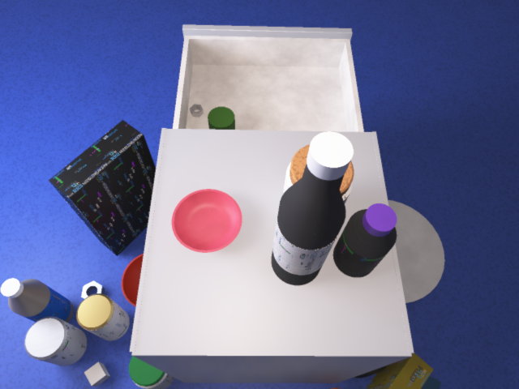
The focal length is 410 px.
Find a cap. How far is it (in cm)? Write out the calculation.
Pixel: (221, 118)
Edge pixels: (208, 117), (234, 117)
Apparent size = 234 − 208 = 26 px
Real size ≈ 4.3 cm
Distance = focal length × real size / apparent size = 410 × 4.3 / 26 = 67.8 cm
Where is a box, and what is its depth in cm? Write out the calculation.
Pixel: (111, 186)
Edge pixels: (81, 219), (152, 159)
Apparent size = √((152 − 81)² + (219 − 159)²) = 93 px
Real size ≈ 17.1 cm
Distance = focal length × real size / apparent size = 410 × 17.1 / 93 = 75.4 cm
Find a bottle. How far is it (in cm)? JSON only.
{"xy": [366, 240], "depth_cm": 40.2}
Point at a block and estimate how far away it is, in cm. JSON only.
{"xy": [96, 374], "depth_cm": 76.5}
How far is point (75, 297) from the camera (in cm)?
86.2
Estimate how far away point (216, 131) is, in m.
0.572
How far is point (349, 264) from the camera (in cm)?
44.8
